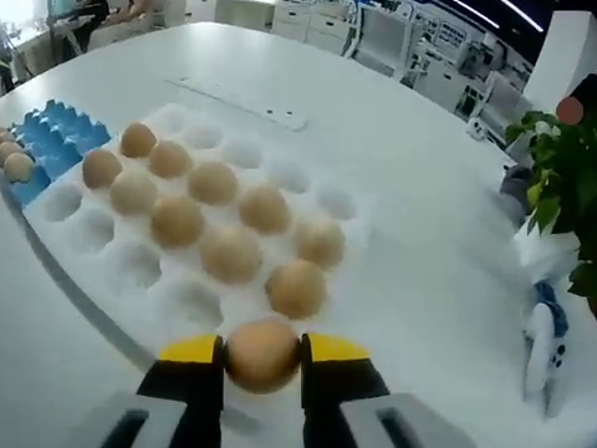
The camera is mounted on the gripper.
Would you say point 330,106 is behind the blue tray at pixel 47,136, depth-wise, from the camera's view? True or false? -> true
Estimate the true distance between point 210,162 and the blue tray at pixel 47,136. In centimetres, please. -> 25.1 cm
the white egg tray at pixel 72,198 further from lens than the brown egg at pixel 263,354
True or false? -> true
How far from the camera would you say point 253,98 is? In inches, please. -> 16.2 in
